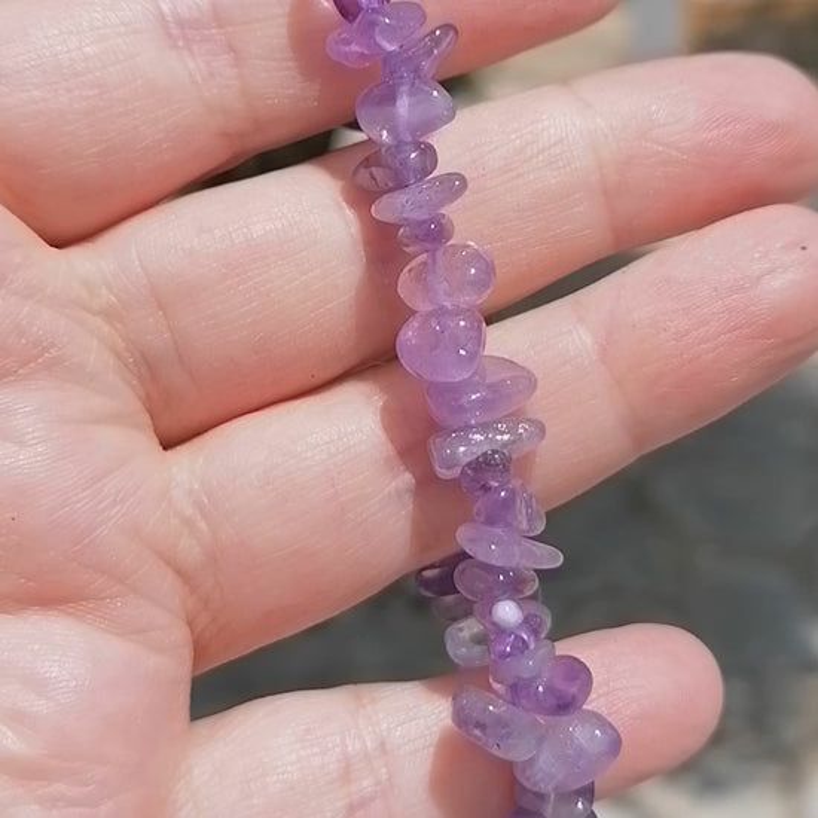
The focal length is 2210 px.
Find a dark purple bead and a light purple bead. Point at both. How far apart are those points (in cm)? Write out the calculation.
Dark purple bead: pixel (396, 167), depth ≈ 20.5 cm
Light purple bead: pixel (482, 442), depth ≈ 20.2 cm
Difference in the image plane ≈ 2.7 cm
Depth difference = 20.5 − 20.2 = 0.3 cm
Straight-line distance = √(difference in the image plane² + depth difference²) = √(2.7² + 0.3²) = 2.7 cm
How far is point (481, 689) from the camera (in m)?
0.205
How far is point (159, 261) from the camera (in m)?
0.210
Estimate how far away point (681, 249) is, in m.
0.215
